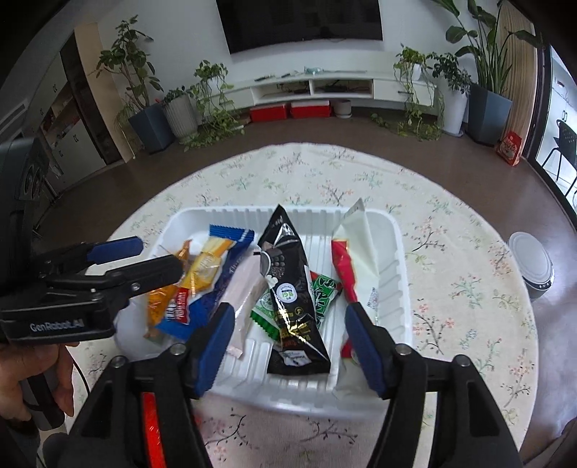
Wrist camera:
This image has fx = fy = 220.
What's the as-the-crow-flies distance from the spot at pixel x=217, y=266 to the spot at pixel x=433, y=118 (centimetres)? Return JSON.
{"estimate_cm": 240.8}
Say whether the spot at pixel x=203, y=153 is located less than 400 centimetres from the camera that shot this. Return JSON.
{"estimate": true}
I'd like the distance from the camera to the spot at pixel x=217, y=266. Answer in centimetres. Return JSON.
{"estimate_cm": 20.7}
